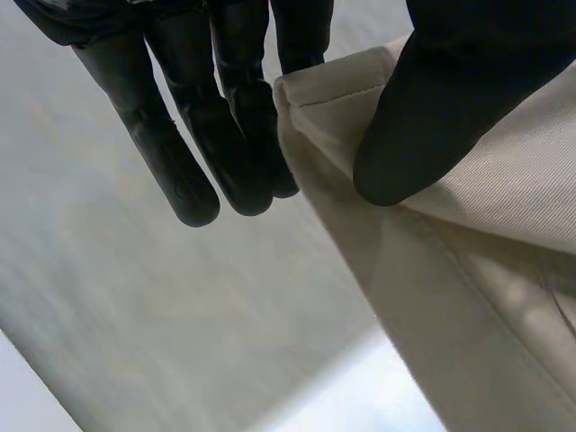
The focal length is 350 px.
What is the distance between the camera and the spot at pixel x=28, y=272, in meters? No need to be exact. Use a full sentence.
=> The spot at pixel x=28, y=272 has a depth from the camera of 0.53 m.
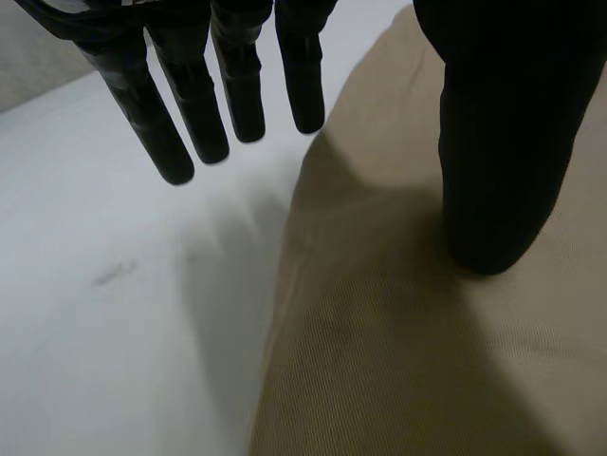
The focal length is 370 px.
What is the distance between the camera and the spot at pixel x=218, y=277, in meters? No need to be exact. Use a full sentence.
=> The spot at pixel x=218, y=277 has a depth from the camera of 0.19 m.
